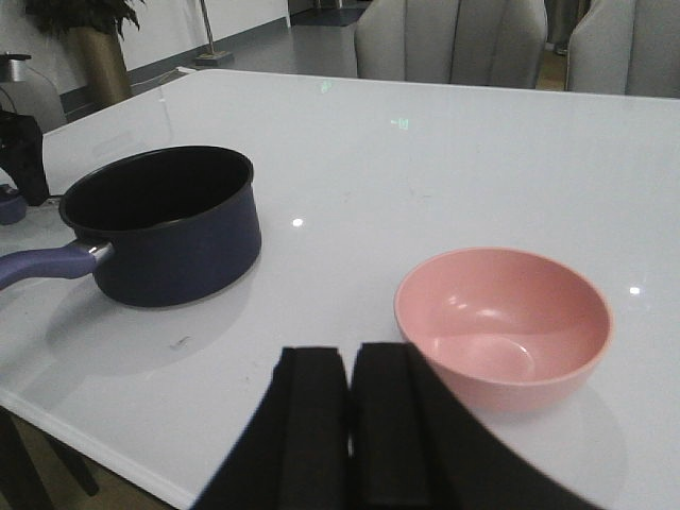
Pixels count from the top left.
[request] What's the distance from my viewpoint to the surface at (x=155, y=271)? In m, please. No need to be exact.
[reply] Approximately 0.43 meters
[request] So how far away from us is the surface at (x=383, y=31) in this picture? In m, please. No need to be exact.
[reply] Approximately 1.37 meters
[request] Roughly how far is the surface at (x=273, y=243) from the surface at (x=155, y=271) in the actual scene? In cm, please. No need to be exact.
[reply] Approximately 14 centimeters
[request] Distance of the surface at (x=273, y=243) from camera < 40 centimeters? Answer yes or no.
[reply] No
